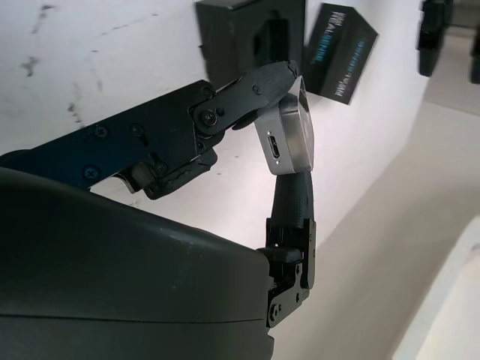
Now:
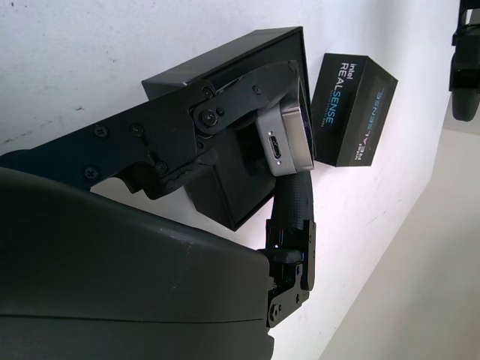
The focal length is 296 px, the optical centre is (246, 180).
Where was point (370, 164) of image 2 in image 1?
[348, 103]
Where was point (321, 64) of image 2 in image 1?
[317, 12]
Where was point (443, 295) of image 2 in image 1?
[404, 245]
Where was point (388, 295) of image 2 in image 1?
[358, 243]
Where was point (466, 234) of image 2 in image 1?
[434, 196]
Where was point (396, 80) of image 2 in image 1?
[376, 33]
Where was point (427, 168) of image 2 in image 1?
[406, 129]
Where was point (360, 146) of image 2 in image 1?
[340, 84]
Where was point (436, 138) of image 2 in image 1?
[418, 102]
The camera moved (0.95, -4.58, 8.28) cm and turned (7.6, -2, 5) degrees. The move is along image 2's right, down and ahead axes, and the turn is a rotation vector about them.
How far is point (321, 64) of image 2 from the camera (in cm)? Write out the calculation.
Same point in image 1: (317, 12)
Lens distortion: small
Corrected for the turn = (317, 12) rotated by (-7.6, 2, -5) degrees = (311, 54)
Disparity in x = 311 - 321 = -10 px
Pixels from centre = 311 - 246 = 65 px
Depth = (focal length * move right - pixels from centre * move ahead) / disparity = (296 * 0.95 - 65 * 8.28) / (-10) = (281.2 - 538.2) / (-10) = -257 / (-10) = 25.7 cm
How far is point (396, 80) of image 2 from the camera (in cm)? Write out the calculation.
Same point in image 1: (376, 33)
Lens distortion: small
Corrected for the turn = (376, 33) rotated by (-7.6, 2, -5) degrees = (370, 67)
Disparity in x = 370 - 396 = -26 px
Pixels from centre = 370 - 246 = 124 px
Depth = (focal length * move right - pixels from centre * move ahead) / disparity = (296 * 0.95 - 124 * 8.28) / (-26) = (281.2 - 1026.72) / (-26) = -745.52 / (-26) = 28.7 cm
